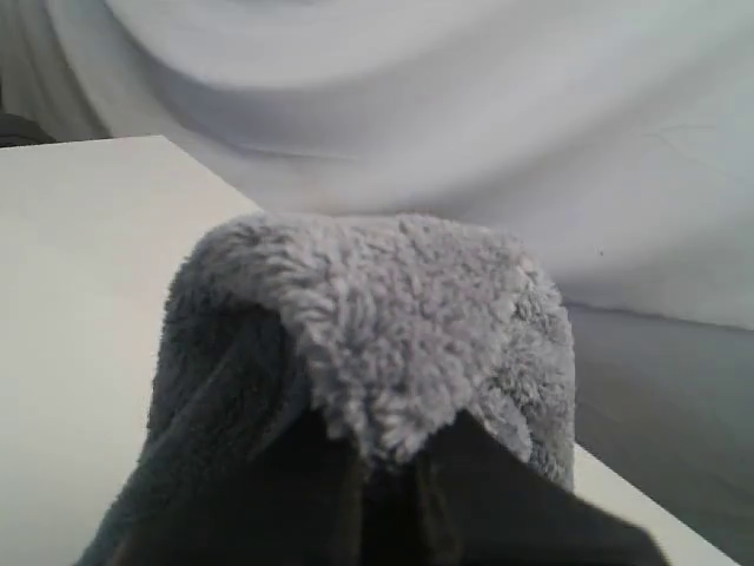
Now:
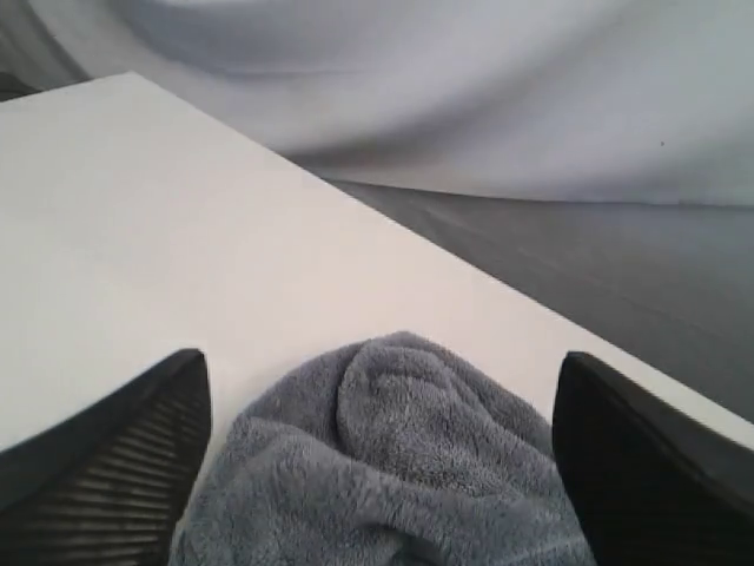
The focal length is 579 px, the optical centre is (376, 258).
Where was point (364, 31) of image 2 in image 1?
[363, 127]
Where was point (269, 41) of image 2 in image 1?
[280, 125]
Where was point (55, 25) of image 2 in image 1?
[91, 87]
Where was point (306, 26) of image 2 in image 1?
[315, 117]
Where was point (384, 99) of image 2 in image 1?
[374, 185]
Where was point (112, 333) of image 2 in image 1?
[121, 339]
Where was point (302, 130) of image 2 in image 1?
[298, 203]
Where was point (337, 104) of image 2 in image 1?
[332, 184]
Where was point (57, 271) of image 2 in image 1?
[79, 286]
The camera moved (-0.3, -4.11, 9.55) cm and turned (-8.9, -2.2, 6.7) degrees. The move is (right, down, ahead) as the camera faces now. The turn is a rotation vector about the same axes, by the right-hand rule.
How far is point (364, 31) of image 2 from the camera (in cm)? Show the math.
In image 1: (363, 127)
Lens distortion: small
With the camera's turn undone = (363, 127) rotated by (8.9, 2.2, -6.7) degrees = (364, 30)
Parallax in y = 30 - 31 = -1 px, too small to triangulate
Estimated depth ≈ 80.4 cm
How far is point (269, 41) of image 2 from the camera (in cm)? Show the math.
In image 1: (280, 125)
Lens distortion: small
With the camera's turn undone = (280, 125) rotated by (8.9, 2.2, -6.7) degrees = (278, 39)
Parallax in x = 278 - 269 = 9 px, too small to triangulate
Estimated depth ≈ 89.2 cm
